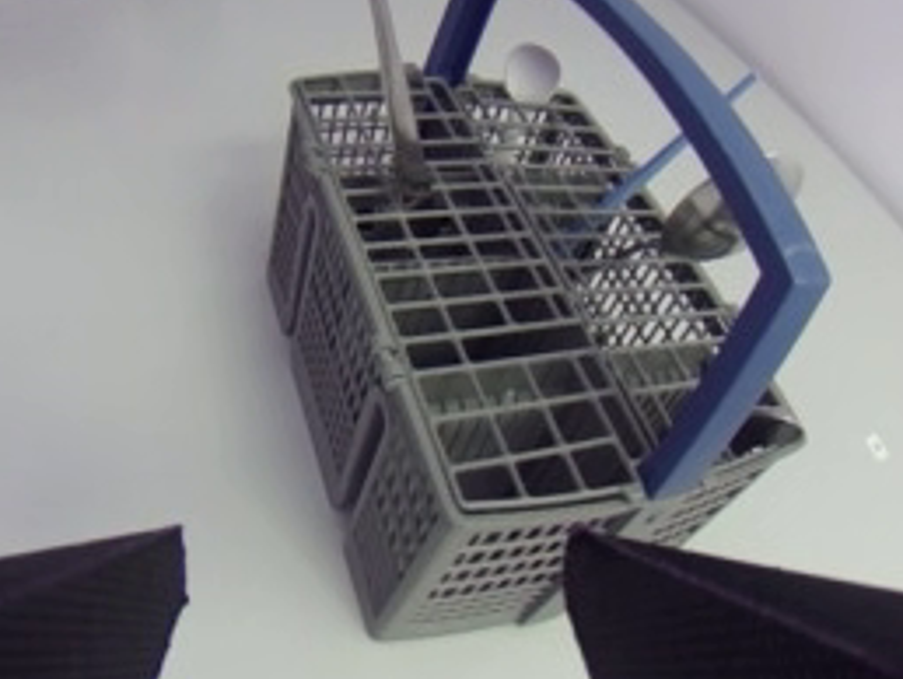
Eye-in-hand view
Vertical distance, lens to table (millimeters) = 306
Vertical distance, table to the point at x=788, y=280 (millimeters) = 206
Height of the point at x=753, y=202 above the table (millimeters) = 211
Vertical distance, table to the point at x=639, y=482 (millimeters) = 123
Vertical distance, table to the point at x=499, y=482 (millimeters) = 114
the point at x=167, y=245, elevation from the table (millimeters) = 0
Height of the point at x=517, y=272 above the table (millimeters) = 119
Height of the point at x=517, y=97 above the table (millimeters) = 120
